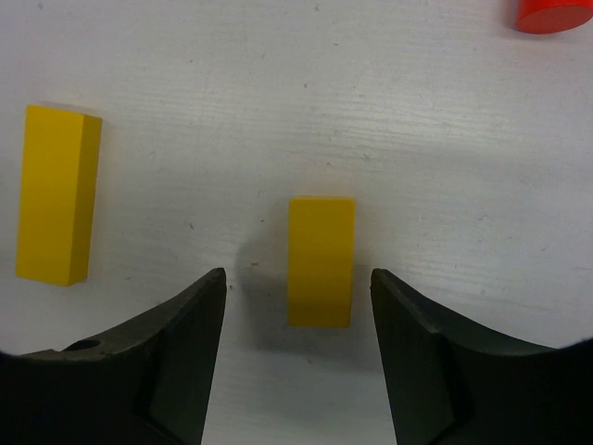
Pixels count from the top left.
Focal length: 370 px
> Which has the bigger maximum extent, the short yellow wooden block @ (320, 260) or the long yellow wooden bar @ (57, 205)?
The long yellow wooden bar.
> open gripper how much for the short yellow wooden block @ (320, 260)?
About 2.4 centimeters.
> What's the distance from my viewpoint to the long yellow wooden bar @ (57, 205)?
About 15.0 centimeters.
